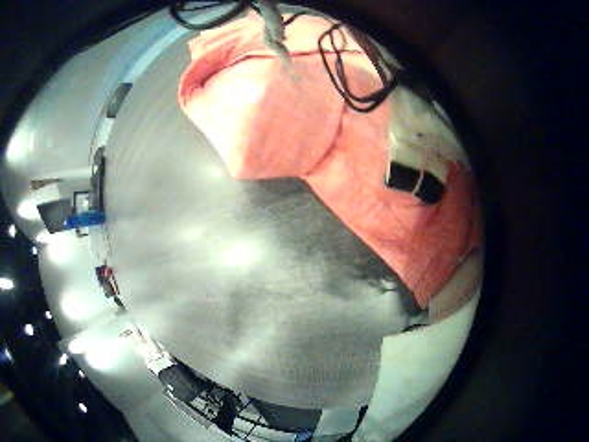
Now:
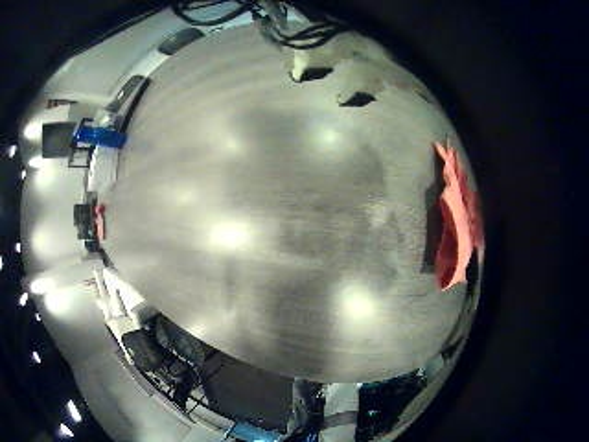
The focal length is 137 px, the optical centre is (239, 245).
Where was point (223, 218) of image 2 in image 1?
[147, 269]
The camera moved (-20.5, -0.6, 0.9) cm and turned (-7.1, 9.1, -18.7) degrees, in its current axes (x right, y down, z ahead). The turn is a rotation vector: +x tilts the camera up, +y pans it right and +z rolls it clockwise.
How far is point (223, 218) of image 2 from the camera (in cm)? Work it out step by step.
Match in image 1: (147, 269)
Lens distortion: too large to triangulate
Depth ≈ 20.9 cm
